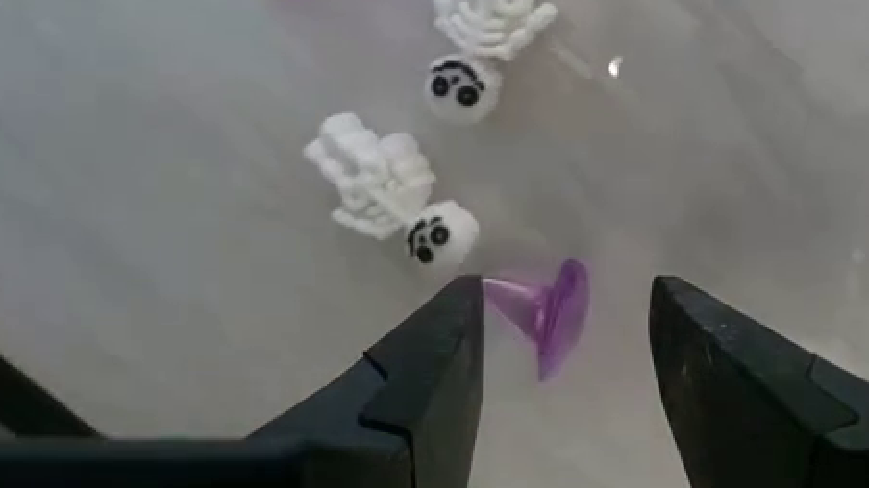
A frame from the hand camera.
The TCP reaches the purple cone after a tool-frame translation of 0.6cm left, 0.5cm down and 0.9cm forward.
